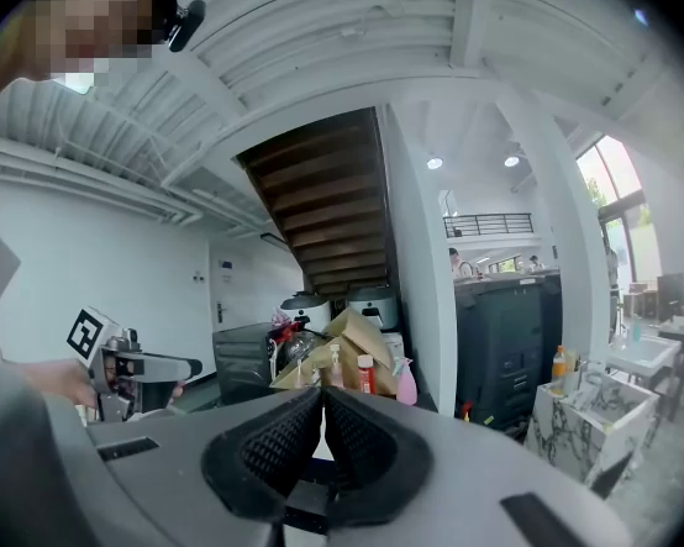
From the lens, the spot at (198,267) is about 7.2 ft away.
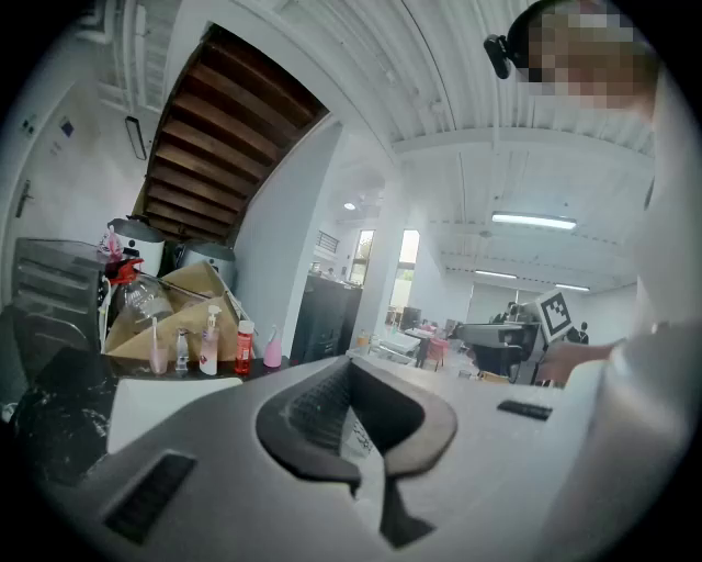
From the lens, the spot at (448,172) is about 5.6 ft away.
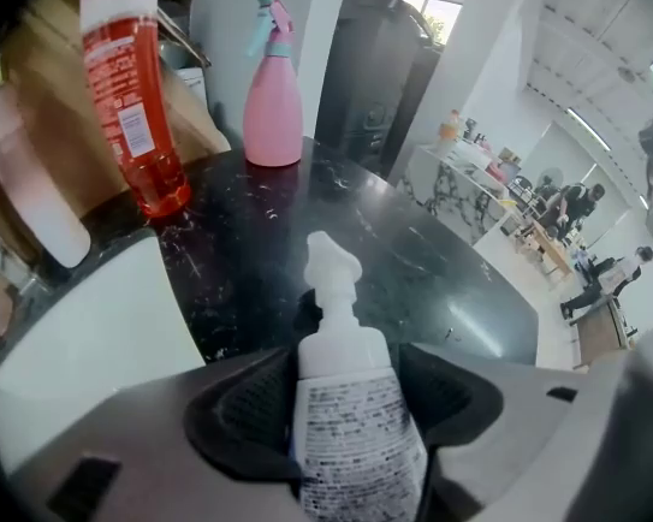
From the lens, the spot at (443,124) is about 1.8 ft away.
